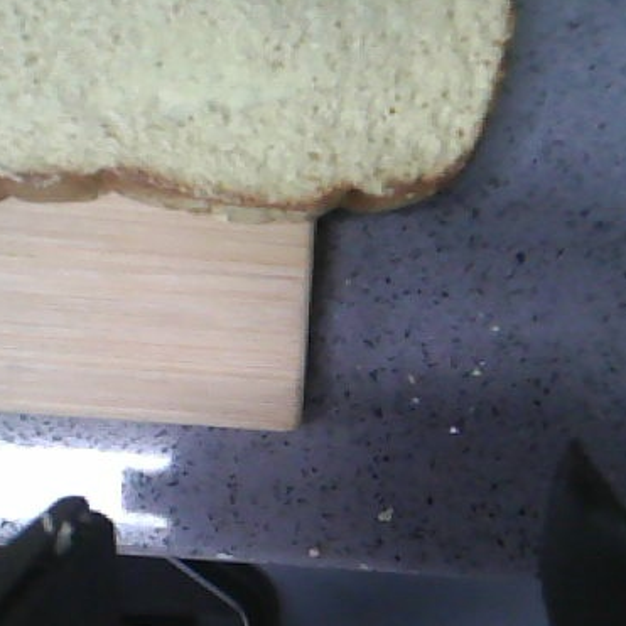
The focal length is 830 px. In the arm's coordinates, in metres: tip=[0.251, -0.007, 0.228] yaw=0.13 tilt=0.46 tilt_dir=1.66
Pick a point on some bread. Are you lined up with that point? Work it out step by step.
Bread: pixel (240, 76)
Going straight down, the gripper lands at: (319, 480)
Error right in the picture ≈ -0.018 m
Error up in the picture ≈ 0.103 m
Picture right, in the arm's axes = (cos(yaw), sin(yaw)) = (cos(0.13), sin(0.13)) = (0.992, 0.130)
Picture up, in the arm's axes = (-sin(yaw), cos(yaw)) = (-0.130, 0.992)
Move = error right × picture right + error up × picture up = -0.018 × (0.992, 0.130) + 0.103 × (-0.130, 0.992) = (-0.031, 0.100) m
New position = tip + move = (0.251, -0.007) + (-0.031, 0.100) = (0.220, 0.093) m
Length of the move = √((-0.031)² + 0.100²) = 0.105 m
Lined up (within 0.02 m)? 0.105 ≥ 0.02, so no
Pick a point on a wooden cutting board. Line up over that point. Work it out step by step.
Wooden cutting board: pixel (113, 307)
Going straight down, the gripper lands at: (319, 480)
Error right in the picture ≈ -0.053 m
Error up in the picture ≈ 0.048 m
Picture right, in the arm's axes = (cos(yaw), sin(yaw)) = (cos(0.13), sin(0.13)) = (0.992, 0.130)
Picture up, in the arm's axes = (-sin(yaw), cos(yaw)) = (-0.130, 0.992)
Move = error right × picture right + error up × picture up = -0.053 × (0.992, 0.130) + 0.048 × (-0.130, 0.992) = (-0.059, 0.041) m
New position = tip + move = (0.251, -0.007) + (-0.059, 0.041) = (0.192, 0.034) m
Length of the move = √((-0.059)² + 0.041²) = 0.072 m
Lined up before the move (within 0.02 m)? 0.072 ≥ 0.02, so no
